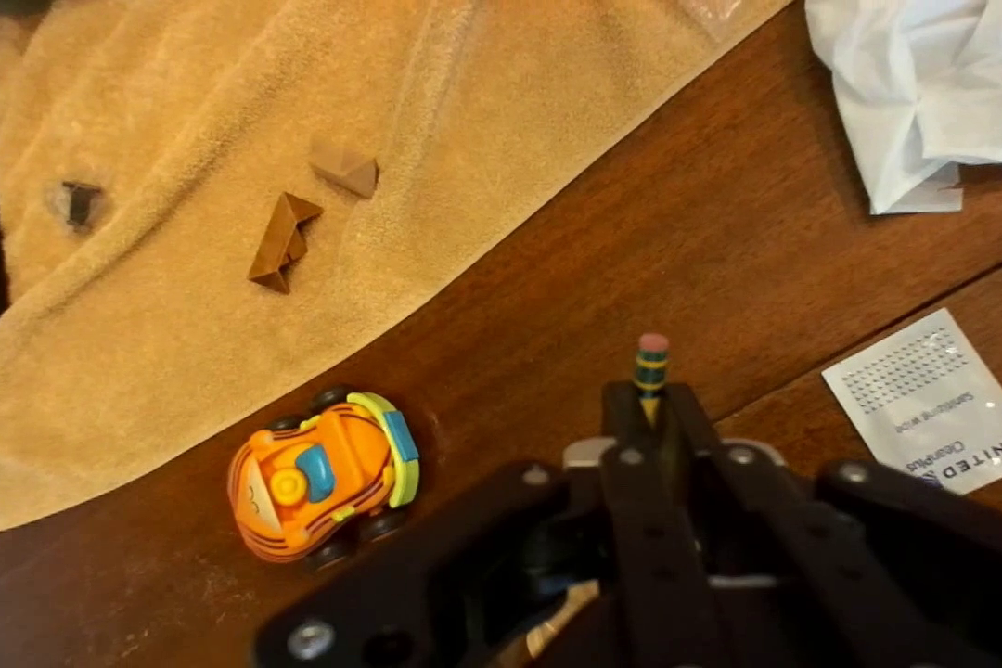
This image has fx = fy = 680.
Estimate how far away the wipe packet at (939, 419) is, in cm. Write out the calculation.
True size ≈ 8.0 cm
Edges: (885, 337), (983, 486)
Size in pixels = √((983 - 885)² + (486 - 337)²) = 178 px
Distance from the camera = focal length · true size / size in pixels = 680 · 8.0 / 178 = 30.6 cm
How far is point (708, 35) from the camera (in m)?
0.372
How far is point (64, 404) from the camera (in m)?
0.528
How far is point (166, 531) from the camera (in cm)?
49.2
